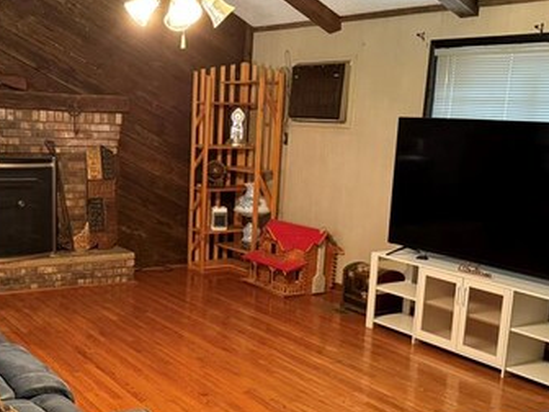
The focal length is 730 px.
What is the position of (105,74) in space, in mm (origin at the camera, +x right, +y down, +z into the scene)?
(-1485, -1153, 6353)

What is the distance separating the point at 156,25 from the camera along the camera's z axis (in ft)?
21.6

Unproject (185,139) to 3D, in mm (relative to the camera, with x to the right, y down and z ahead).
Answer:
(-854, -629, 6961)

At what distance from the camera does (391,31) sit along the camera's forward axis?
5855 millimetres

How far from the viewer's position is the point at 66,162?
6164 millimetres

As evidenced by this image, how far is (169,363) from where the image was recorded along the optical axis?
4279mm

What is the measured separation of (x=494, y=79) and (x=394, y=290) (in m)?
1.57

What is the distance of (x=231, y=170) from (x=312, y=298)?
161 centimetres

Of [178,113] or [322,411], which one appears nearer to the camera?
[322,411]

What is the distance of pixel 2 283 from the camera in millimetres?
5611

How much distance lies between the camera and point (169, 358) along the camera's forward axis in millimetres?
4365

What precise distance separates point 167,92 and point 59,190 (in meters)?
1.42

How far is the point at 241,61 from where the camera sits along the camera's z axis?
7.21 metres

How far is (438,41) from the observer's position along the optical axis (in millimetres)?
5480

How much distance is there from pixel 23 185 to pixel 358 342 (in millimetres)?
2917

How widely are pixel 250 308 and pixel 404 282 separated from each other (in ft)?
3.82

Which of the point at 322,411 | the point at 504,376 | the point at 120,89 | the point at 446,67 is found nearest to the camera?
the point at 322,411

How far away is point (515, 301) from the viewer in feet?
14.7

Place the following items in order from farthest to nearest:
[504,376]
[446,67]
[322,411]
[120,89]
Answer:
[120,89], [446,67], [504,376], [322,411]

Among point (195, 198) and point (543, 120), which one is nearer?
point (543, 120)

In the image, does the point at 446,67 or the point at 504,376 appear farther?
the point at 446,67

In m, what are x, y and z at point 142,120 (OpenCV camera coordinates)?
(-1.21, -0.78, 6.65)

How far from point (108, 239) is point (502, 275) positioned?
10.9ft
